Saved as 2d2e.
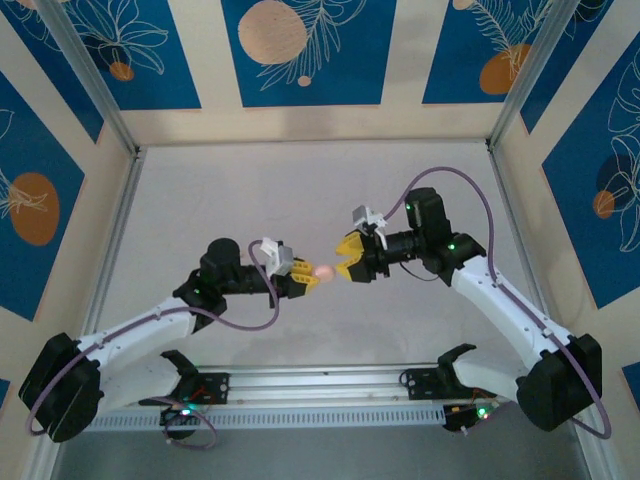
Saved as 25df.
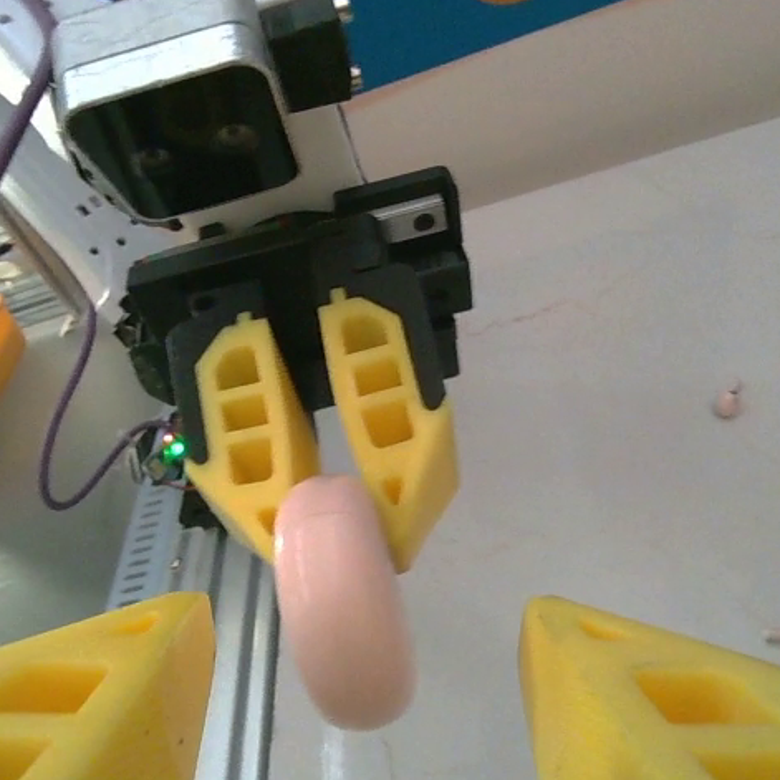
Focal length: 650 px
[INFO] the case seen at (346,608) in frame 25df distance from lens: 11 centimeters
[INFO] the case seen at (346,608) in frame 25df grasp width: 2 centimeters
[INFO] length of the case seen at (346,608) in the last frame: 5 centimeters
